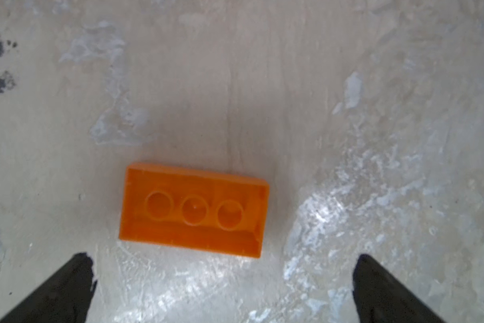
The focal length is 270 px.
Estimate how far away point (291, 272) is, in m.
0.135
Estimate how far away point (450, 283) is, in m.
0.135
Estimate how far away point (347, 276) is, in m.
0.135
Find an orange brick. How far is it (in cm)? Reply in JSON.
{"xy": [191, 209], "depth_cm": 12.1}
